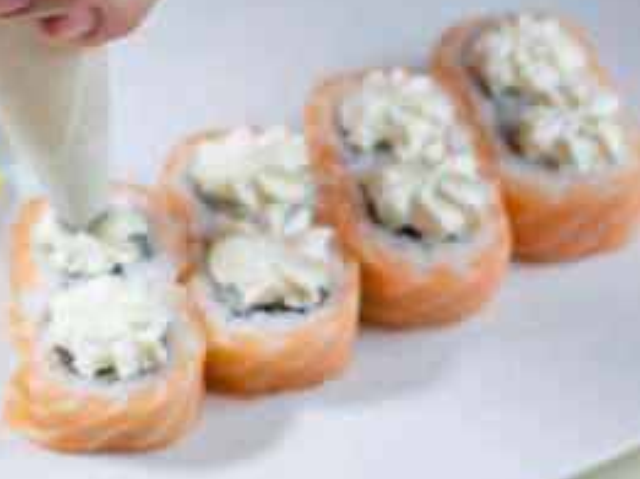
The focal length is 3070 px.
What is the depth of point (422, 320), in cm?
62.3
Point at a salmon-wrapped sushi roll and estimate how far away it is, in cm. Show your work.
Position in the image: (261, 261)
Opposite edges: (224, 131), (297, 386)
Apparent size = √((297 − 224)² + (386 − 131)²) = 265 px
True size ≈ 5.4 cm
Distance = focal length × true size / apparent size = 3070 × 5.4 / 265 = 62.6 cm
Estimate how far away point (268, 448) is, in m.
0.594
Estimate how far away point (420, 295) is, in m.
0.618
